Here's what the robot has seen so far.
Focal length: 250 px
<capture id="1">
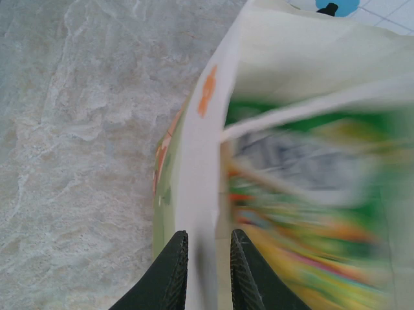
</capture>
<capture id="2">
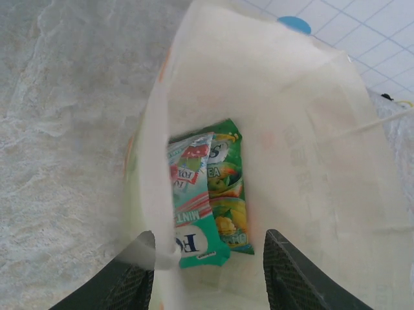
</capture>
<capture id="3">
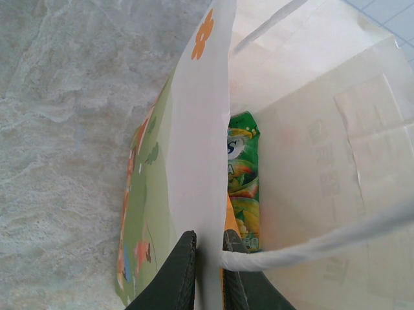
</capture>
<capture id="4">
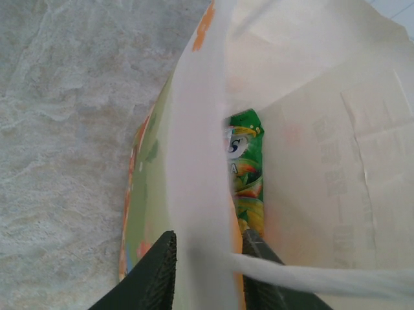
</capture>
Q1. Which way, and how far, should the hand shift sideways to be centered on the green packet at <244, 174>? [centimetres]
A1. 4.0 centimetres to the right

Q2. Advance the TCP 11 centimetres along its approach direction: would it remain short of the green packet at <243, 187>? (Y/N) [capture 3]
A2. Y

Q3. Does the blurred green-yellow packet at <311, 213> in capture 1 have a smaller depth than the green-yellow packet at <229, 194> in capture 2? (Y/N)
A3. Y

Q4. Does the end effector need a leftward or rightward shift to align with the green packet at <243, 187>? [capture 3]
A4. right

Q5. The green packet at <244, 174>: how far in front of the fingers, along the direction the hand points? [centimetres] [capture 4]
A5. 16.8 centimetres

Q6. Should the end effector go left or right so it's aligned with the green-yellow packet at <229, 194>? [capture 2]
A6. right

